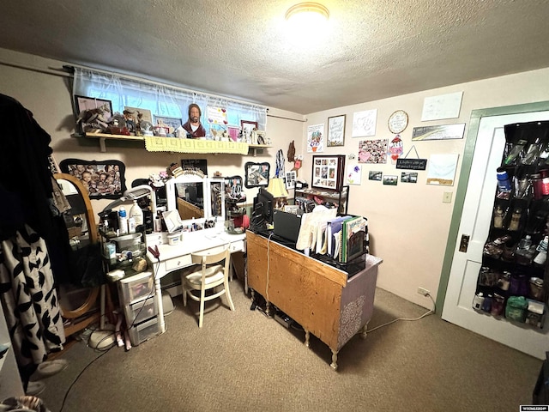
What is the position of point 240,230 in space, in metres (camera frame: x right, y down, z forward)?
(-0.37, 0.27, 2.36)

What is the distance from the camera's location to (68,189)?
1689 millimetres

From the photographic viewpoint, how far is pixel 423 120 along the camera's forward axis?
2109 mm

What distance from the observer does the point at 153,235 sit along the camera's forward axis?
6.97 ft

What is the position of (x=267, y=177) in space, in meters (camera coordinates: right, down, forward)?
(-0.10, -0.40, 2.99)

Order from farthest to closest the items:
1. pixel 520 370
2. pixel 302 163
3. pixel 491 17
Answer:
pixel 302 163 → pixel 520 370 → pixel 491 17

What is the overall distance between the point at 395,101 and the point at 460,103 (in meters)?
0.56

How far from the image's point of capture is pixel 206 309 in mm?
2201

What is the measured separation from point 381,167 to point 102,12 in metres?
2.55

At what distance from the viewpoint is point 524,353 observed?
1.76 metres

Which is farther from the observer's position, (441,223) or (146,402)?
(441,223)

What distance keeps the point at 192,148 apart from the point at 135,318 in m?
1.55

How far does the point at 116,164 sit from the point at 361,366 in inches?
104

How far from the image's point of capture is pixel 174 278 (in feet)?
8.01

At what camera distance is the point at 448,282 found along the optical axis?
2094mm

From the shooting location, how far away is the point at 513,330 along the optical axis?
179 cm

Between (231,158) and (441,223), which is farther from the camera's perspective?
(231,158)

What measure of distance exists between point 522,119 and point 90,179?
351cm

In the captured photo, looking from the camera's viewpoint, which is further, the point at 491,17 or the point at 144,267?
the point at 144,267

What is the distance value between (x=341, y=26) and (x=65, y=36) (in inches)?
62.8

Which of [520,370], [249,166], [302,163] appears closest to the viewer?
[520,370]

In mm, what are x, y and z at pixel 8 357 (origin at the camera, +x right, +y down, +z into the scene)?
(-1212, 689, 972)

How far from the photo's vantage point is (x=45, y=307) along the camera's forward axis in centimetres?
131
